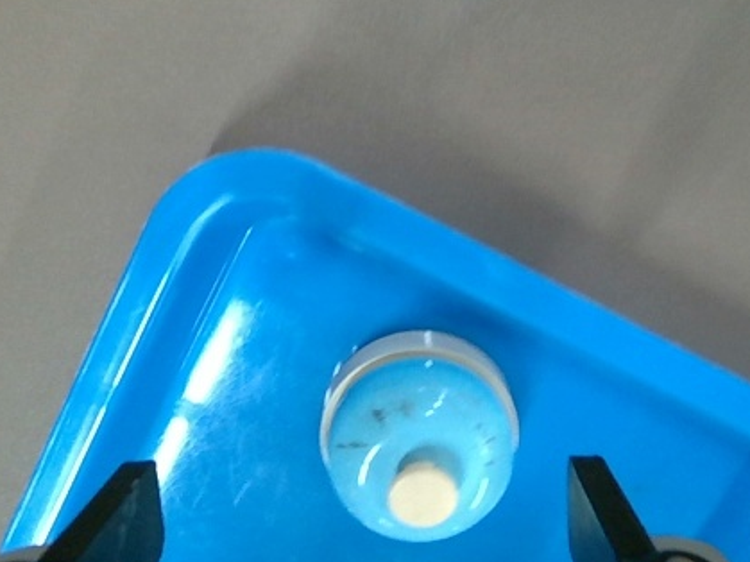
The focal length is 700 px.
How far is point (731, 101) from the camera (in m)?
0.215
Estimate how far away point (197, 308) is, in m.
0.219
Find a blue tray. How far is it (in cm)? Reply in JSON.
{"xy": [119, 344], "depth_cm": 19.3}
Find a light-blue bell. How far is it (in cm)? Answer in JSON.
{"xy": [419, 430], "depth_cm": 20.0}
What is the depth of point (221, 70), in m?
0.211
